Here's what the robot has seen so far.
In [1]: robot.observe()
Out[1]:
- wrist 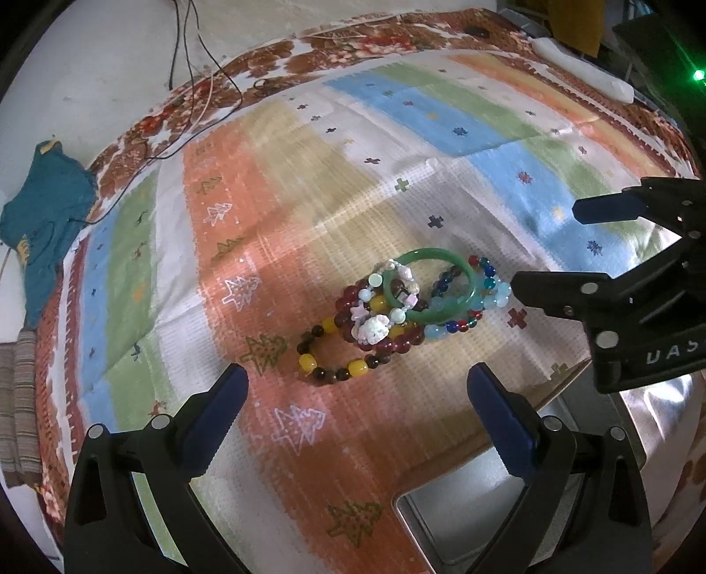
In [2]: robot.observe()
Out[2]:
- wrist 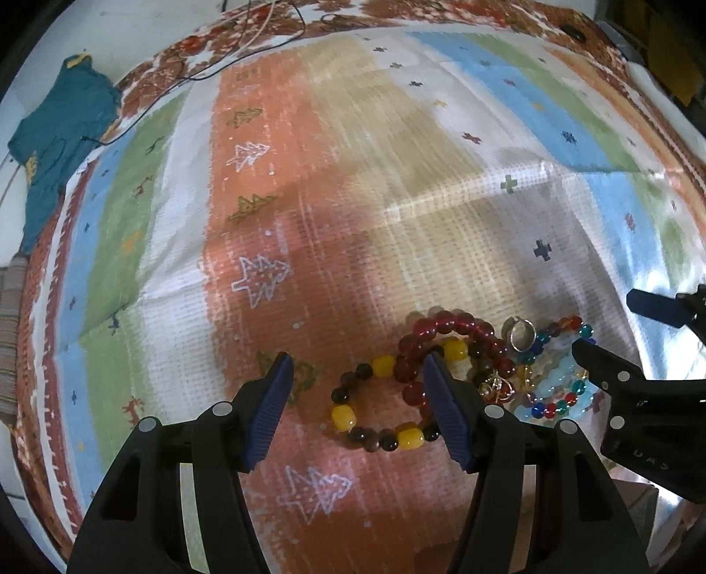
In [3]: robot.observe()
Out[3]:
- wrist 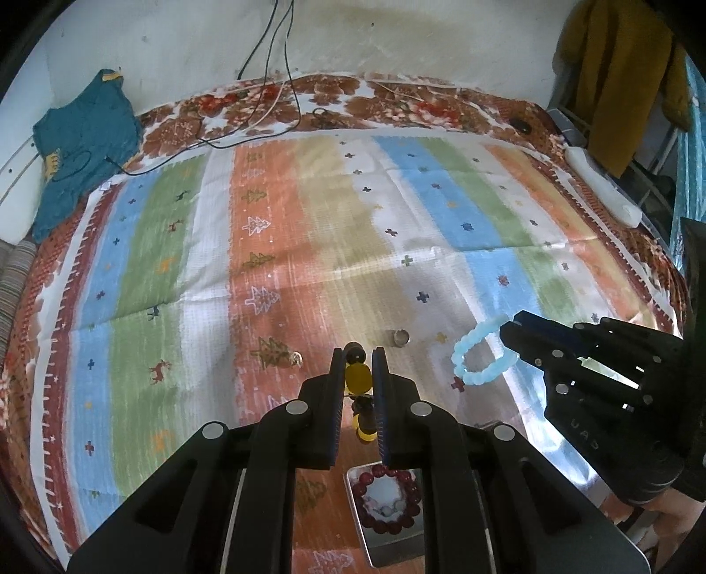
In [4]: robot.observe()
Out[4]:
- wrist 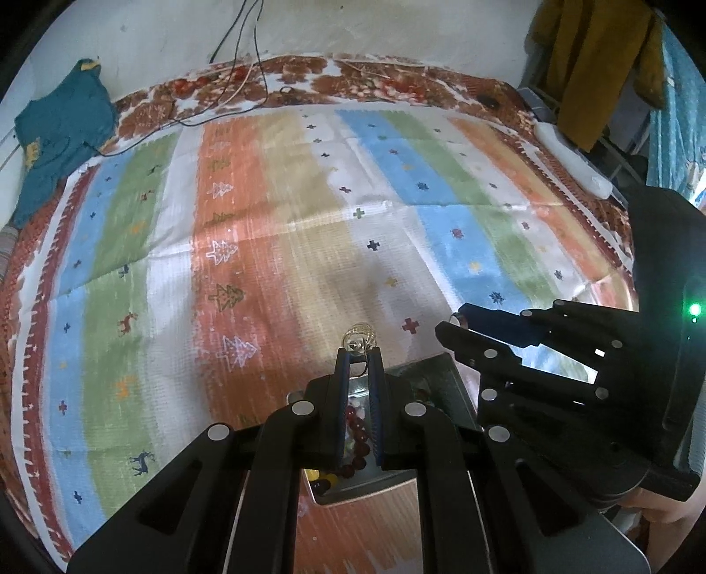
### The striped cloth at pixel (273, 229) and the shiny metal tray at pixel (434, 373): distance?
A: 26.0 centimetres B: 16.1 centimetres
A

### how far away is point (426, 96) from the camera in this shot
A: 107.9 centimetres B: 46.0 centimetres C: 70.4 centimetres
C

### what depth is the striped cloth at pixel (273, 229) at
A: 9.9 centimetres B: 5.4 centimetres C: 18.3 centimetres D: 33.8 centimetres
D

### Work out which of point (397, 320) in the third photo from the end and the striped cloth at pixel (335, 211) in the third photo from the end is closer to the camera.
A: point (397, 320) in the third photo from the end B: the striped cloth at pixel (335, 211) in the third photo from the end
A

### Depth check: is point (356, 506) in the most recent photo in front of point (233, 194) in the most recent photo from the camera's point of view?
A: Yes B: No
A

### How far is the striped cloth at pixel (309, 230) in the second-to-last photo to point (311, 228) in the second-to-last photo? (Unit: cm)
0.5 centimetres

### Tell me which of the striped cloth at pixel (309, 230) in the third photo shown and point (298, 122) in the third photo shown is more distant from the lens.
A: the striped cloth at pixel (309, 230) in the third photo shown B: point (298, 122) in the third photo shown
B

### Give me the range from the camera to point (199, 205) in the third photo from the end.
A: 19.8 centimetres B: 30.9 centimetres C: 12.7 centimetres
A

